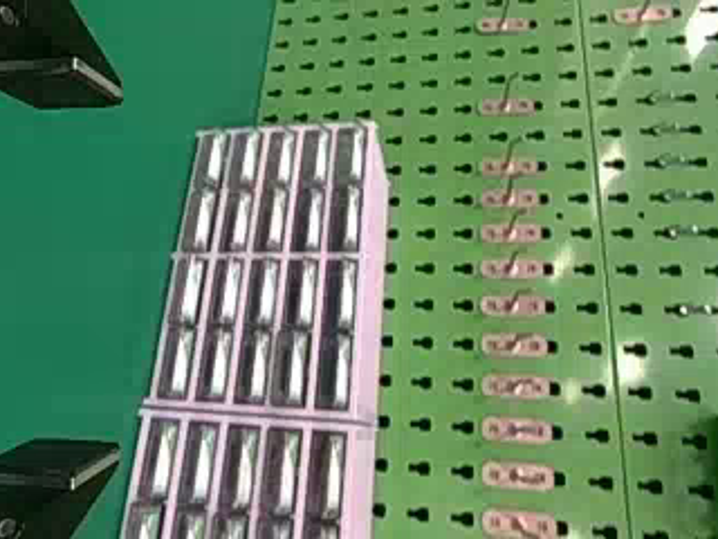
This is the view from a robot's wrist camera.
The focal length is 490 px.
- the spot at pixel column 337, row 450 or the spot at pixel column 680, row 104 nearer to camera
Format: JSON
- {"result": "spot at pixel column 337, row 450"}
- I'd like to know the distance between the spot at pixel column 335, row 68 and the spot at pixel column 479, row 32. (in cm) Format: JSON
- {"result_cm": 23.1}
- Camera-to-spot at pixel column 301, row 23 range? (in cm) Format: JSON
- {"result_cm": 82.8}
- checking depth order, the spot at pixel column 335, row 68 or the spot at pixel column 519, row 232 nearer the camera? Format: JSON
- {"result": "spot at pixel column 519, row 232"}
